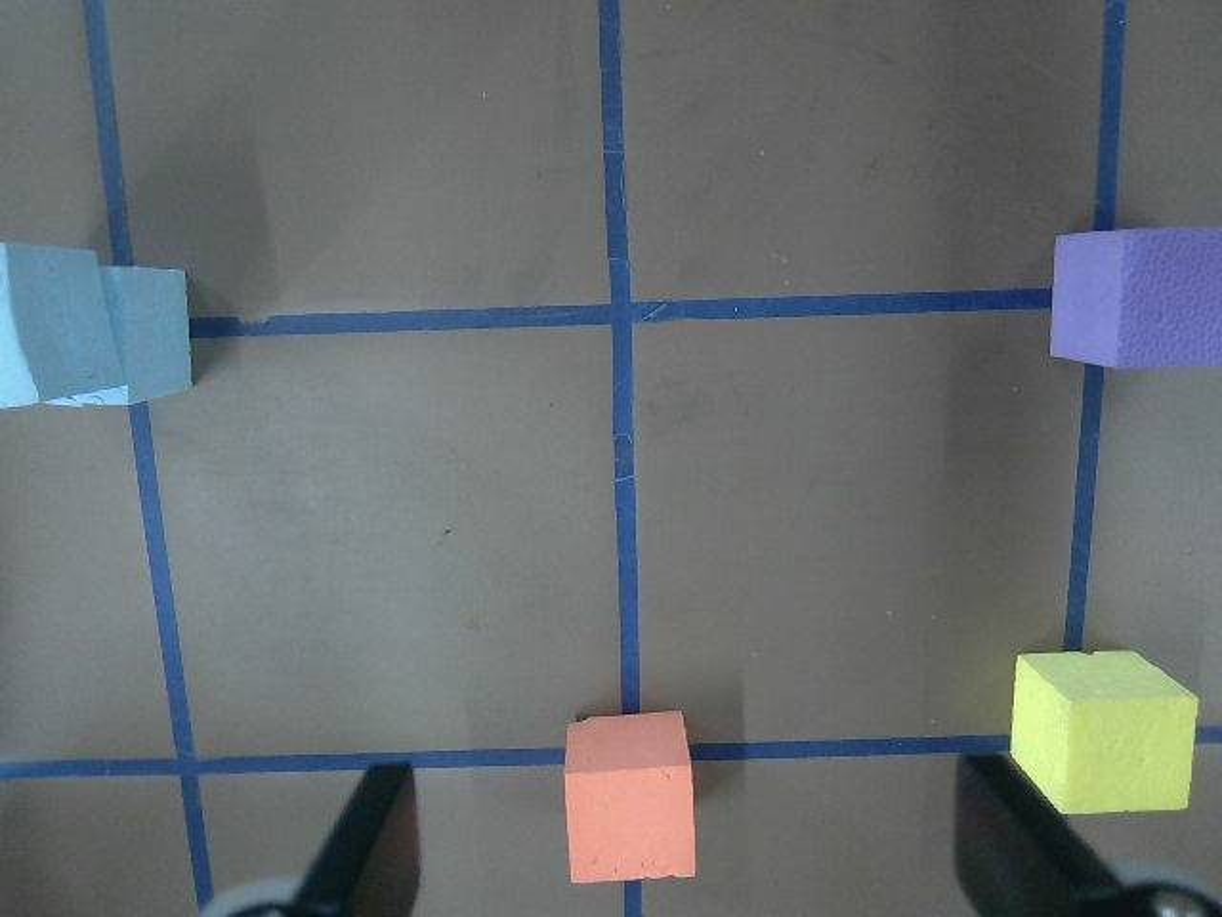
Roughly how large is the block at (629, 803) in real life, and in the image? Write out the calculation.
True size ≈ 7.8 cm
Opposite edges: (624, 716), (634, 878)
Apparent size = √((634 − 624)² + (878 − 716)²) = 162 px
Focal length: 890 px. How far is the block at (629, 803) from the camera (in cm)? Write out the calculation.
Distance from the camera = focal length × true size / apparent size = 890 × 7.8 / 162 = 42.9 cm
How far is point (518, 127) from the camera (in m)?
0.425
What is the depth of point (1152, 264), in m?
0.376
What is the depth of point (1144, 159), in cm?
42.6
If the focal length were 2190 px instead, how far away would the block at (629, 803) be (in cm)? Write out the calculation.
Distance from the camera = focal length × true size / apparent size = 2190 × 7.8 / 162 = 105.4 cm
